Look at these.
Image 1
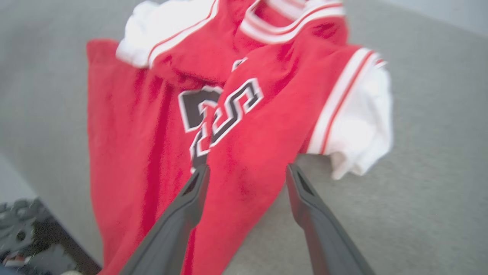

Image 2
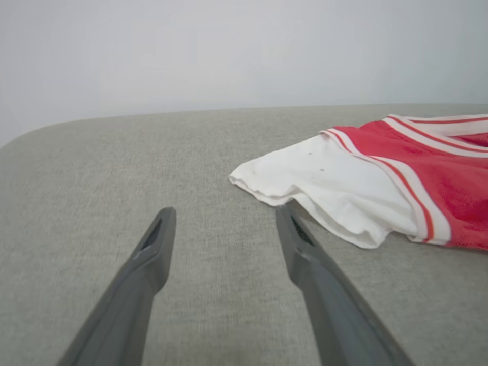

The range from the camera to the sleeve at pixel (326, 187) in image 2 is 8.1 inches.
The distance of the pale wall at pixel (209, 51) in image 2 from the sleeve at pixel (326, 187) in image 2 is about 14.3 inches.
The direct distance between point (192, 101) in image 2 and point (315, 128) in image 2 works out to 11.1 inches.
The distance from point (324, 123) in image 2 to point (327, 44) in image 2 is 9.4 inches.
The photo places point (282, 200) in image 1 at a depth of 6.6 inches.
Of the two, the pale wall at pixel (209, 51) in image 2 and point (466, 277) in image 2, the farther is the pale wall at pixel (209, 51) in image 2.
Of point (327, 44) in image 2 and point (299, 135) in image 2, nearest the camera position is point (299, 135) in image 2.
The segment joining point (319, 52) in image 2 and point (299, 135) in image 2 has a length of 10.7 inches.
